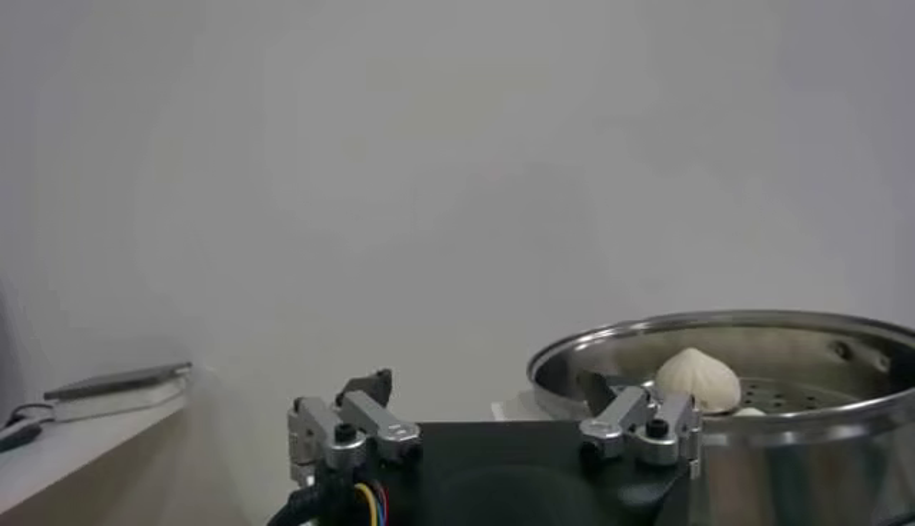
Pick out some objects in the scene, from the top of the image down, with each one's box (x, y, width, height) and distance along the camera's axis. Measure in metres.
1. silver steamer pot: [528, 310, 387, 216], 0.245 m
2. white steamed bun: [655, 347, 86, 66], 0.432 m

